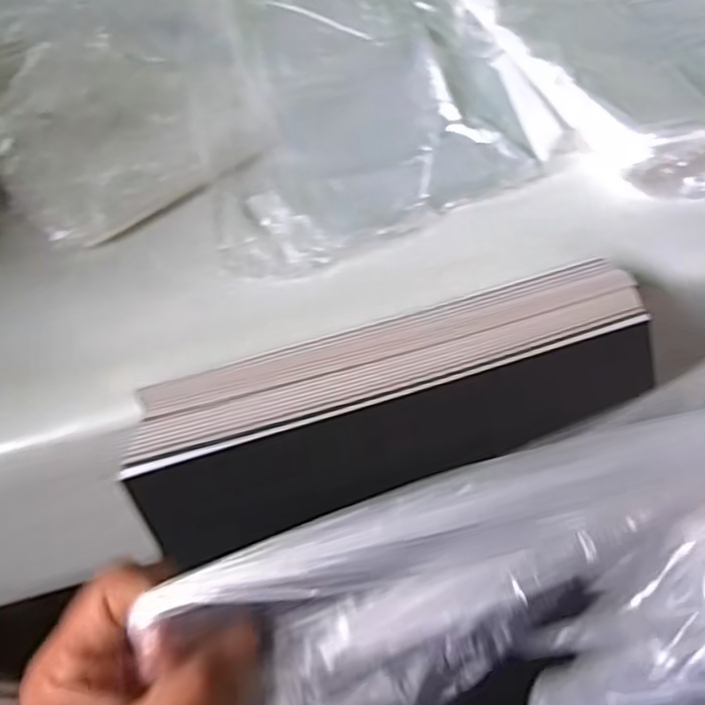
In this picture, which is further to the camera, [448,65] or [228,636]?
[448,65]

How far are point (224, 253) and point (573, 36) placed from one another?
1.004ft

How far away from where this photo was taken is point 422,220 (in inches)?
16.66

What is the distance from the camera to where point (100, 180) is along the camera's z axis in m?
0.470

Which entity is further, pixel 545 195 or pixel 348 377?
pixel 545 195

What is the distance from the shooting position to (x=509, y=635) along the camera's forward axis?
0.272 m

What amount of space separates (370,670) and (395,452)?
287mm

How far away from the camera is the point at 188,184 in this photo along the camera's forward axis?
1.552ft

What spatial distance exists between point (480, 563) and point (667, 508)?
79 millimetres

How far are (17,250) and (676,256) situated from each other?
0.407 m

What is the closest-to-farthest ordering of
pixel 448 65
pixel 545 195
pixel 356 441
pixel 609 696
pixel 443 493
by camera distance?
pixel 443 493, pixel 609 696, pixel 545 195, pixel 448 65, pixel 356 441

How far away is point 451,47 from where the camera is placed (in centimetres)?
51.2

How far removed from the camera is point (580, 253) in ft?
1.244

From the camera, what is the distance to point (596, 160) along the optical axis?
412 millimetres

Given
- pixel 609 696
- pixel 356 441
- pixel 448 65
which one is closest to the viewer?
pixel 609 696

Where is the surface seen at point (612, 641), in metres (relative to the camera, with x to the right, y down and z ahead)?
(0.132, 0.143, 0.354)

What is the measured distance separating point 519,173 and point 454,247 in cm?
7.6

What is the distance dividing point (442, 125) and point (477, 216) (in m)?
0.095

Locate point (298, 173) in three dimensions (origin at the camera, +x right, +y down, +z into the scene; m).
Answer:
(-0.036, -0.124, 0.463)

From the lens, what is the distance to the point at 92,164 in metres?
0.474

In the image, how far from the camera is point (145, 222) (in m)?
0.466

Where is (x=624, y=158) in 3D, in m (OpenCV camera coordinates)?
(0.174, -0.124, 0.404)

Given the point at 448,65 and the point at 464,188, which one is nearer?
the point at 464,188
